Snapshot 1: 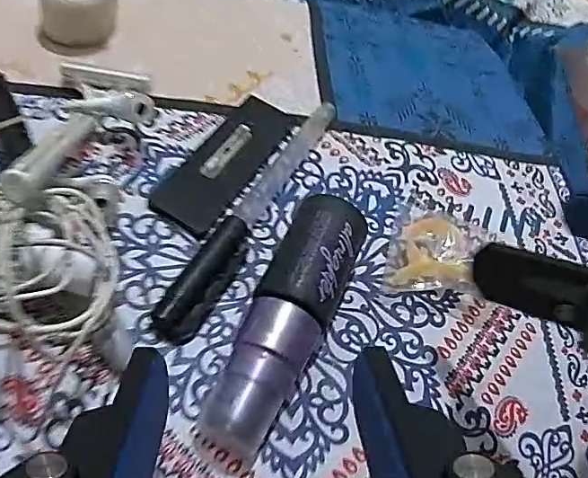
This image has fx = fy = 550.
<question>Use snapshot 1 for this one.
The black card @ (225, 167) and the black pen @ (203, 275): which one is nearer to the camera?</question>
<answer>Between the black card @ (225, 167) and the black pen @ (203, 275), the one that comes first in depth is the black pen.</answer>
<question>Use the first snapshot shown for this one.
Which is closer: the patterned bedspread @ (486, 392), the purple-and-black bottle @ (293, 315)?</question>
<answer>Between the patterned bedspread @ (486, 392) and the purple-and-black bottle @ (293, 315), the one that comes first in depth is the purple-and-black bottle.</answer>
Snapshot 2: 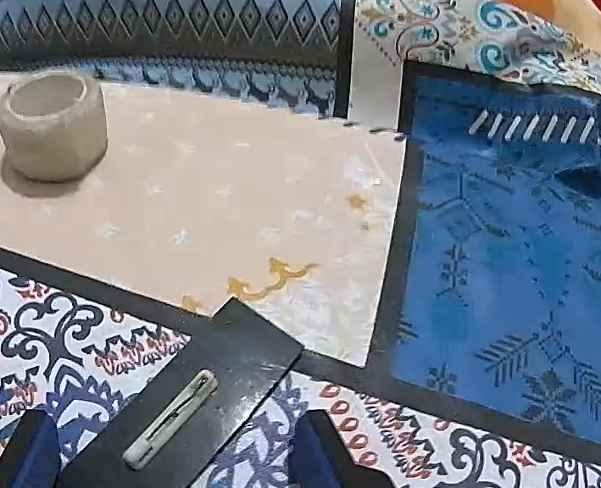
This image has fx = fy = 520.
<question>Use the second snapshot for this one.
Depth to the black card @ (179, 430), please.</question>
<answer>The distance from the camera to the black card @ (179, 430) is 4.5 inches.</answer>
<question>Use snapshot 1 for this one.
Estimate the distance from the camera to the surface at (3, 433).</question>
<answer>The surface at (3, 433) appears at a camera distance of 5.2 inches.</answer>
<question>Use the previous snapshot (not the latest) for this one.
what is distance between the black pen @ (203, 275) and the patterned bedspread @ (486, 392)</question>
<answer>The straight-line distance between the black pen @ (203, 275) and the patterned bedspread @ (486, 392) is 4.2 inches.</answer>
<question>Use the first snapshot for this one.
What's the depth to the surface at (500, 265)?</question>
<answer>The image puts the surface at (500, 265) at a depth of 5.8 inches.</answer>
